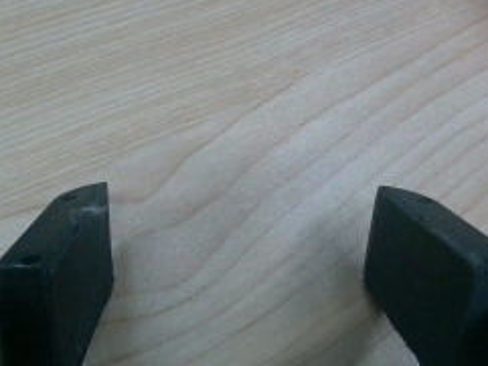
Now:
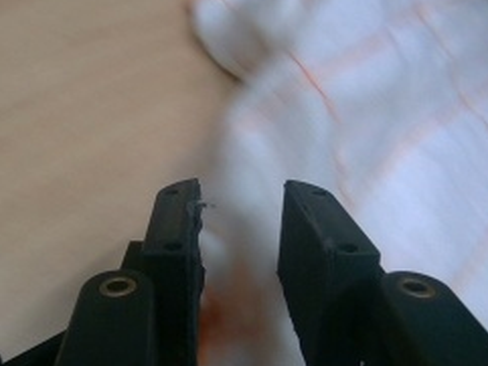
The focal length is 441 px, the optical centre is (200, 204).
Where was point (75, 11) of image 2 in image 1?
out of view
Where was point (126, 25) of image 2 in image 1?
out of view
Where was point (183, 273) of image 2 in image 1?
on the gripper
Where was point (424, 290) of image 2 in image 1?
on the gripper
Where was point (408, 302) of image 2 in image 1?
on the gripper
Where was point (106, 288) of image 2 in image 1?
on the gripper
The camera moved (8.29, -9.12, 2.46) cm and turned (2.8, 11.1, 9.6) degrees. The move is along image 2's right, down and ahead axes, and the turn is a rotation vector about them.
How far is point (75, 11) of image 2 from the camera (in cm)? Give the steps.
Same point in image 1: out of view, so can't triangulate
Depth ≈ 21.2 cm
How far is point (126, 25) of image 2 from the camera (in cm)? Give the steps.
Same point in image 1: out of view, so can't triangulate
Depth ≈ 21.0 cm
